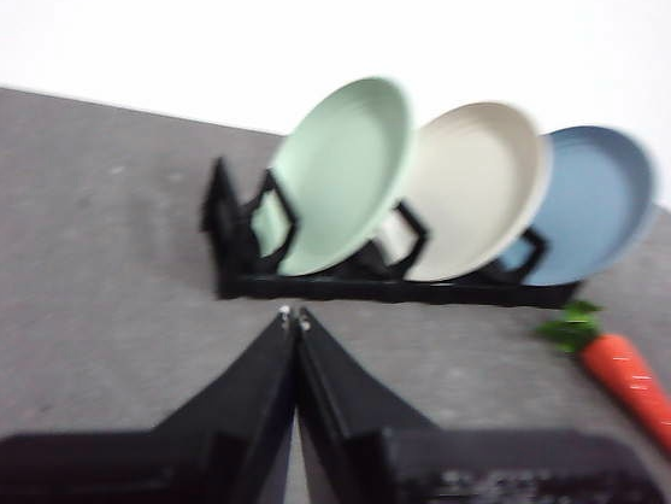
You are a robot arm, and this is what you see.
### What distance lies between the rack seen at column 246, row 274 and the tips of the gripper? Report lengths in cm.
34.6

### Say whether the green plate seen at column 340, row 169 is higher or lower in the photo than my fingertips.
higher

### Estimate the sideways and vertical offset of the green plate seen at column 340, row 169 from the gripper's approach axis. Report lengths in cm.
right by 4.4, down by 7.2

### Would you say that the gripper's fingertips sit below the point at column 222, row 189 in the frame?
yes

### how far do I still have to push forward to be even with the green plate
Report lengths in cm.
39.6

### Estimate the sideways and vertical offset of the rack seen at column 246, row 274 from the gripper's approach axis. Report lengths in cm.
left by 4.2, down by 14.3

